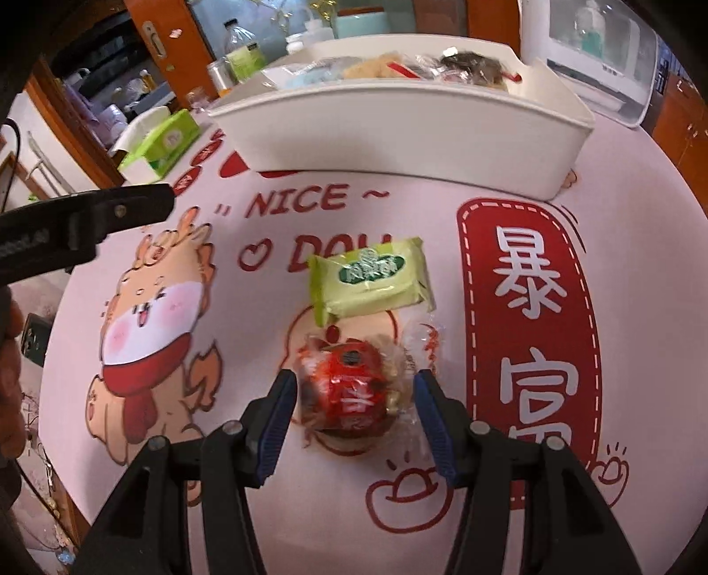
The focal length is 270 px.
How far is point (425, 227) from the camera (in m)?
0.178
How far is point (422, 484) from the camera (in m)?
0.113
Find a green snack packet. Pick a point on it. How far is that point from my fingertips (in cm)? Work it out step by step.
Where the fingertips would meet: pixel (357, 378), depth ≈ 12.9 cm
Green snack packet: pixel (384, 276), depth ≈ 15.0 cm
Forward = object depth − fingertip depth = 15.0 − 12.9 = 2.1 cm
Right of the fingertips ≈ 1.6 cm
Down from the fingertips ≈ -5.2 cm
Total distance = √(forward² + right² + down²) = √(2.1² + 1.6² + (-5.2)²) = 5.8 cm
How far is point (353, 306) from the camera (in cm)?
15.3
